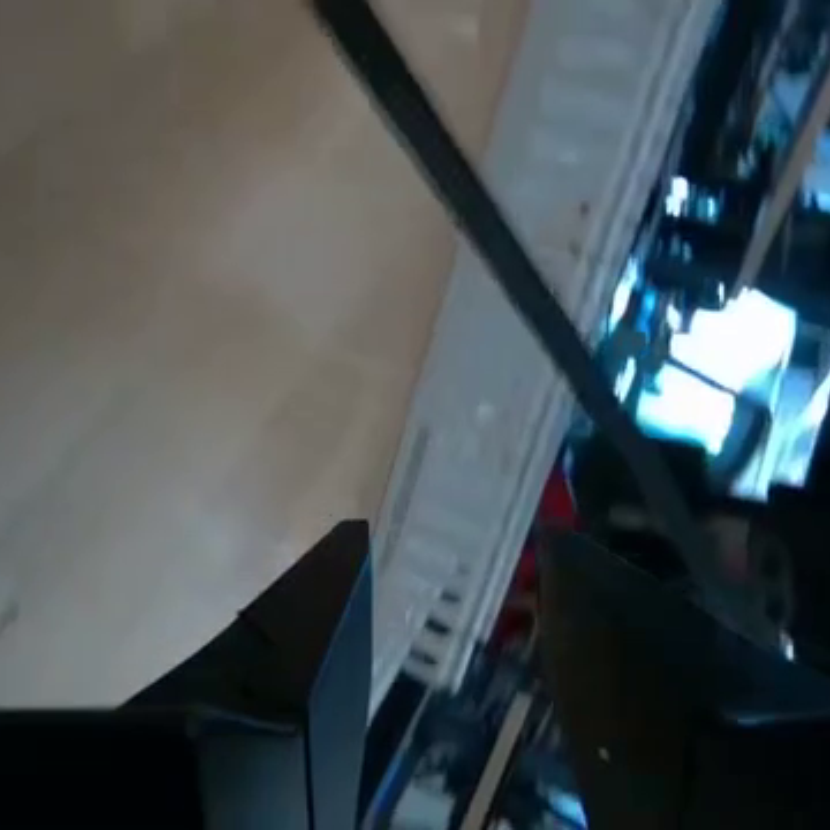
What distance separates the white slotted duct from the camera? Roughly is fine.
about 0.22 metres
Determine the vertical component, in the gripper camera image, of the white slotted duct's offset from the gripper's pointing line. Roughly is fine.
up: 0.08 metres
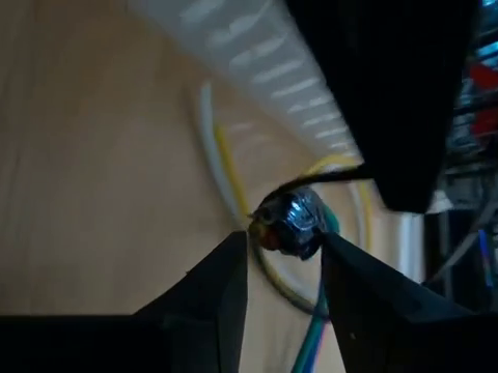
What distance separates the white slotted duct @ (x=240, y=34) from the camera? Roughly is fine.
about 0.13 metres
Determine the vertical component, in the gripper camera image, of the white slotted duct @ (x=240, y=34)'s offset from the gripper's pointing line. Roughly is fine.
up: 0.06 metres
